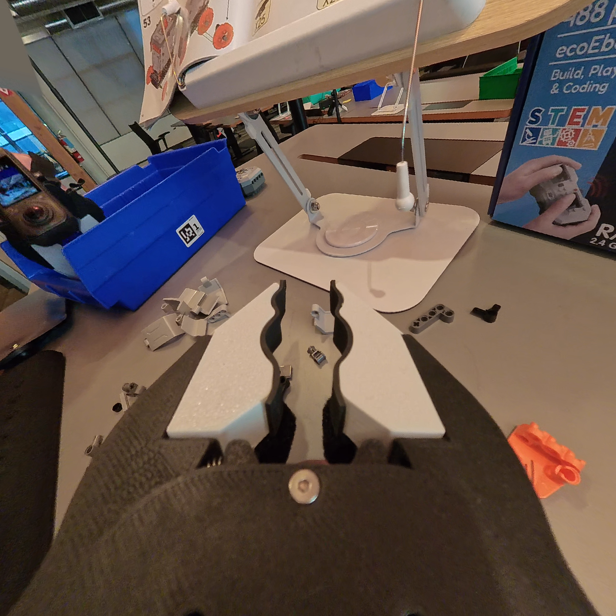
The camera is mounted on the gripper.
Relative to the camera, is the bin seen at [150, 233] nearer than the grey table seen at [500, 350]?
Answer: No
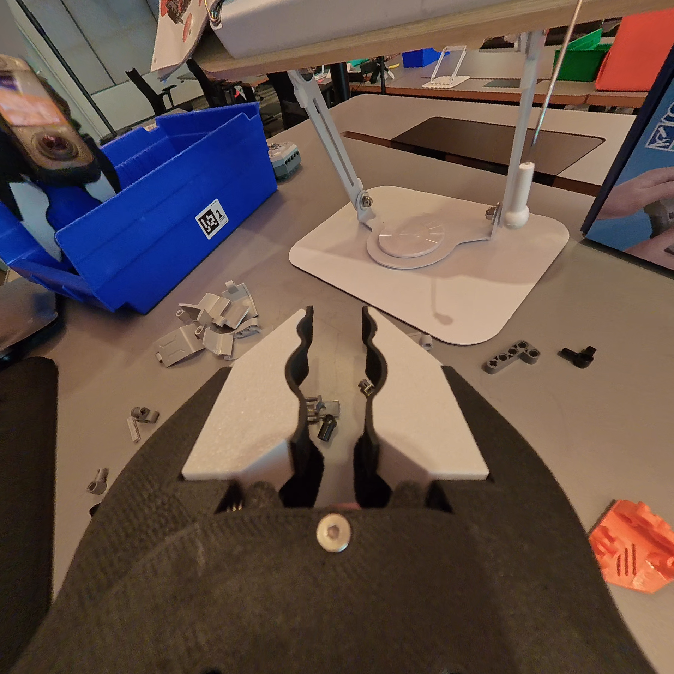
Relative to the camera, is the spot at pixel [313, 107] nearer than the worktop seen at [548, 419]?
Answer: No
